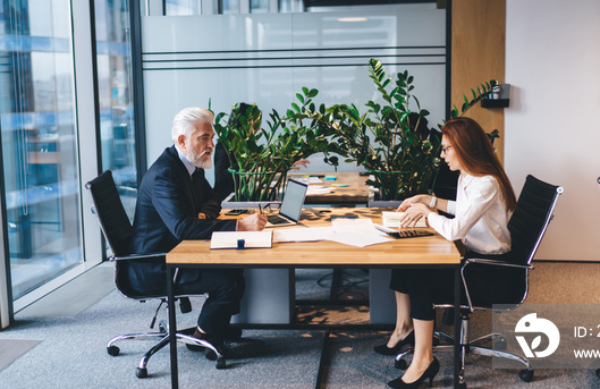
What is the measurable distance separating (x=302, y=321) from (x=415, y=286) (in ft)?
4.24

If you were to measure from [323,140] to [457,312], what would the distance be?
1.63m

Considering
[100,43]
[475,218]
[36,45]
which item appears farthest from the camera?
[100,43]

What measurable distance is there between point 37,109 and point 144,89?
160cm

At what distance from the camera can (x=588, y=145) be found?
5624mm

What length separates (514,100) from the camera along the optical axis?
571 cm

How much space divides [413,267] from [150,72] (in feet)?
14.3

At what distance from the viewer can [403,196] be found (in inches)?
166

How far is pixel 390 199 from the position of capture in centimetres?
427

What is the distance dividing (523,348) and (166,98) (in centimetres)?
410

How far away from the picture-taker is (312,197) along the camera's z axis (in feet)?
14.8

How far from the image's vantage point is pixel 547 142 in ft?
18.7

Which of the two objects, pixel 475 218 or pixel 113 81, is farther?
pixel 113 81

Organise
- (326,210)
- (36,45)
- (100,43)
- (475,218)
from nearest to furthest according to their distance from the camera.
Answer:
(475,218) < (326,210) < (36,45) < (100,43)

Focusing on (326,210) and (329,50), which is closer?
(326,210)

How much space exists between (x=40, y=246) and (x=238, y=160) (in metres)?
1.92

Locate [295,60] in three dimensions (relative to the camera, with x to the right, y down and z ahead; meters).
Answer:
(-0.04, -1.24, 6.19)

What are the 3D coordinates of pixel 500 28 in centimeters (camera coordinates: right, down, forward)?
(173, -142, 570)

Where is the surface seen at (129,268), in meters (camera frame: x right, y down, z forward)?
(-0.90, 0.39, 3.58)

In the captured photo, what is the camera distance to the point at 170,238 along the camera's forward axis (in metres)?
3.63

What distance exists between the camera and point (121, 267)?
3565 millimetres

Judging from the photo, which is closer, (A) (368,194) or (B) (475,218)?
(B) (475,218)

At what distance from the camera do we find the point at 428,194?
4306 millimetres
